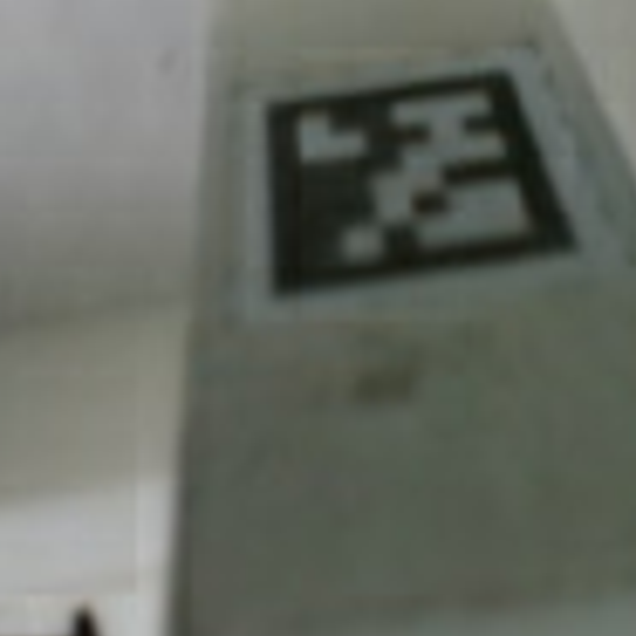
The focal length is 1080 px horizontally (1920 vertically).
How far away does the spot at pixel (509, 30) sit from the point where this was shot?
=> approx. 3.6 in
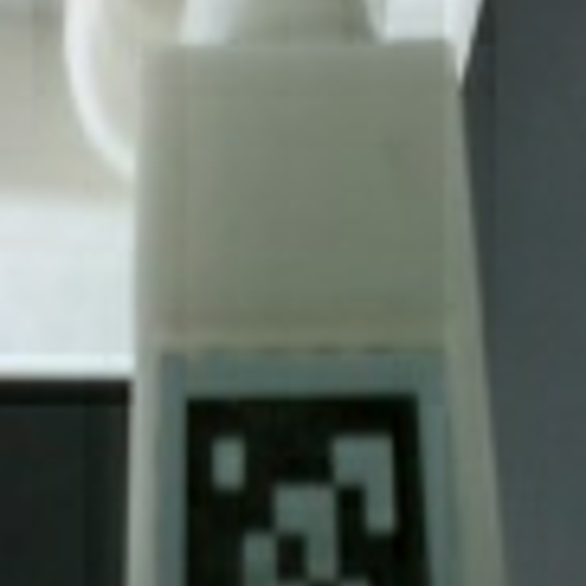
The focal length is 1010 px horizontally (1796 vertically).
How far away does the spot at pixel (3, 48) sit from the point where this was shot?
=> approx. 7.3 in
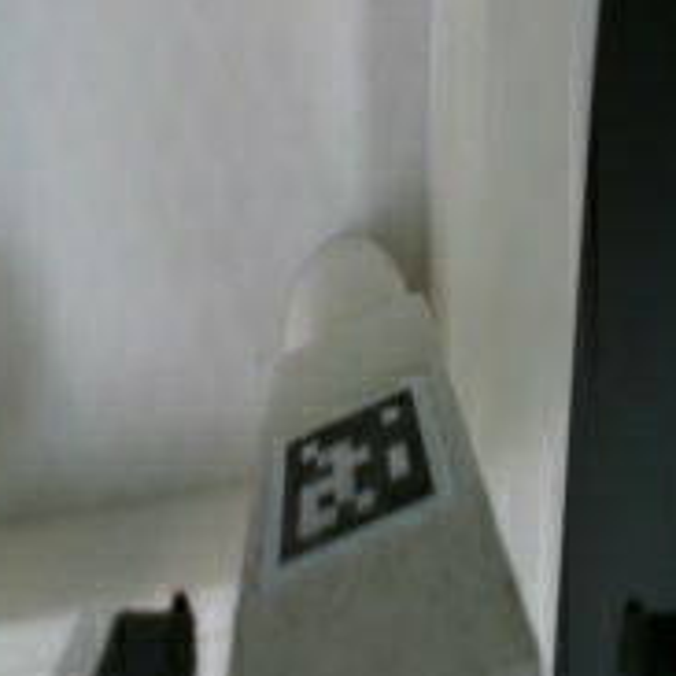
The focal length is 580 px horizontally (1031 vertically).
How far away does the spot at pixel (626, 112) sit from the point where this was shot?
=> approx. 5.6 in
